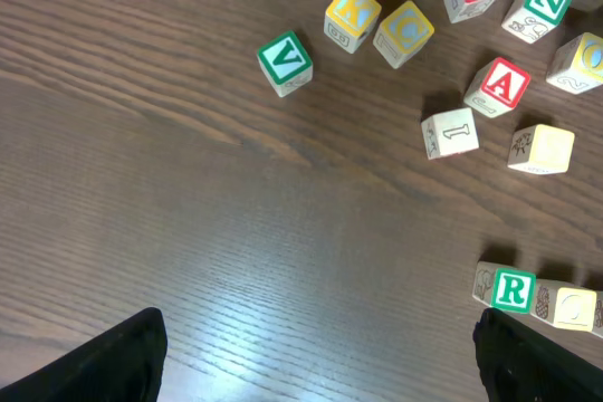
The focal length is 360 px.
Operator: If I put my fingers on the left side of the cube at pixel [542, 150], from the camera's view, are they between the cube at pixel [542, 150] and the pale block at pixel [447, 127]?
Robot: yes
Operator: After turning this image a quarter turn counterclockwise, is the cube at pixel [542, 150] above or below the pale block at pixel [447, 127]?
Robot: above
